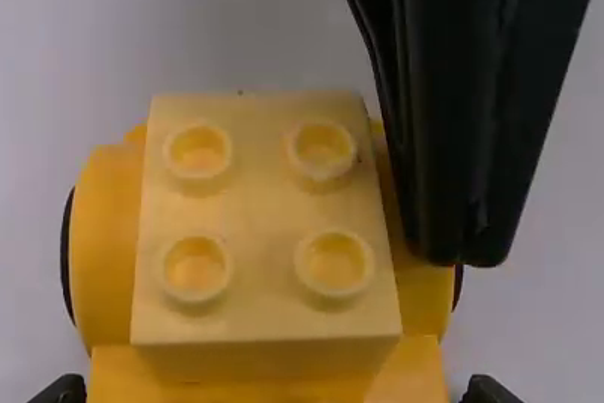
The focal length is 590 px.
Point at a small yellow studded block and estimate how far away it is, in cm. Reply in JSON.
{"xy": [263, 259], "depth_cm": 7.3}
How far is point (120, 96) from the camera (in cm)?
13.2
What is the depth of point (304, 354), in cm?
7.4
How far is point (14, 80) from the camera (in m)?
0.136
